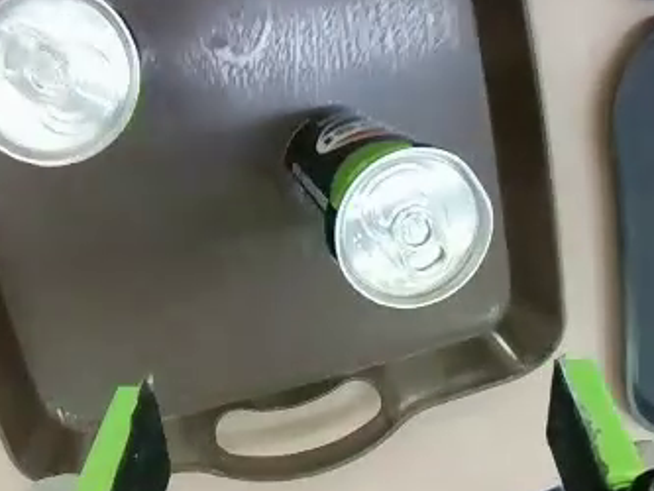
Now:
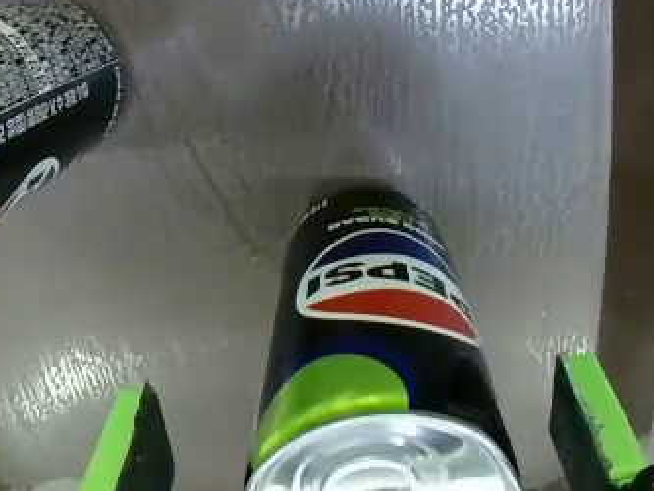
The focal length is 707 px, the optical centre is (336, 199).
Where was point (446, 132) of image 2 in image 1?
[374, 72]
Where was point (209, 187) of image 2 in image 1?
[219, 132]
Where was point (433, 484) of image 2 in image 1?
[440, 201]
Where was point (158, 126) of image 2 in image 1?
[180, 93]
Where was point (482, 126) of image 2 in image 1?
[396, 65]
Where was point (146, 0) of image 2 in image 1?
[166, 5]
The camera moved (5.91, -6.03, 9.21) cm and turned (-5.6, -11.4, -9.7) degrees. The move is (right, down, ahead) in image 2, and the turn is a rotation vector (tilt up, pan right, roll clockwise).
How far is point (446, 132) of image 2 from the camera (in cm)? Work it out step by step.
In image 1: (374, 72)
Lens distortion: small
With the camera's turn undone = (374, 72) rotated by (5.6, 11.4, 9.7) degrees = (549, 15)
Shift in y = 15 - 132 = -117 px
Pixels from centre = 15 - 199 = -184 px
Depth = (focal length * move down - pixels from centre * move ahead) / shift = (707 * (-6.03) - (-184) * 9.21) / (-117) = (-4263.21 - (-1694.64)) / (-117) = -2568.57 / (-117) = 22.0 cm
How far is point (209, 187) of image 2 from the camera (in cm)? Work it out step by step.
In image 1: (219, 132)
Lens distortion: small
With the camera's turn undone = (219, 132) rotated by (5.6, 11.4, 9.7) degrees = (378, 56)
Shift in x = 378 - 209 = 169 px
Pixels from centre = 378 - 336 = 42 px
Depth = (focal length * move right - pixels from centre * move ahead) / shift = (707 * 5.91 - 42 * 9.21) / 169 = (4178.37 - 386.82) / 169 = 3791.55 / 169 = 22.4 cm
